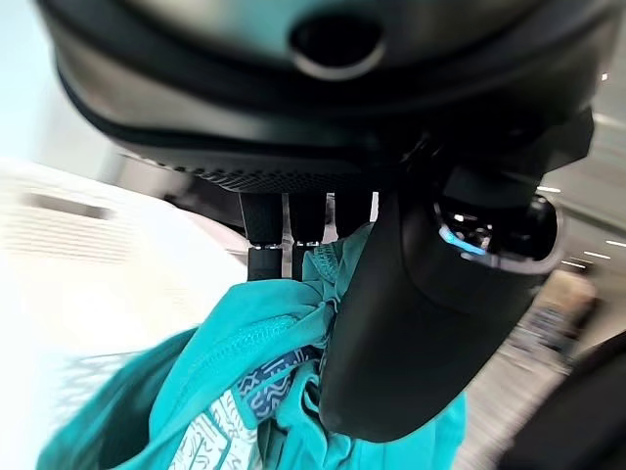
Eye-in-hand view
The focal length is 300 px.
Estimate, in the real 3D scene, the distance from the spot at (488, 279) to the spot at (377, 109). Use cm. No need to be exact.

~4 cm

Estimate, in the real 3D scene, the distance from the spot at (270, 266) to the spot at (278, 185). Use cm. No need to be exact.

~6 cm

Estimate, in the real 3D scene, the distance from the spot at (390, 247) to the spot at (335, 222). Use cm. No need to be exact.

~8 cm

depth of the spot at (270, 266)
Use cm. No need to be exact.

~15 cm

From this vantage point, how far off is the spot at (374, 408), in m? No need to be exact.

~0.09 m

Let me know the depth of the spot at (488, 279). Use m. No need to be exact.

~0.06 m

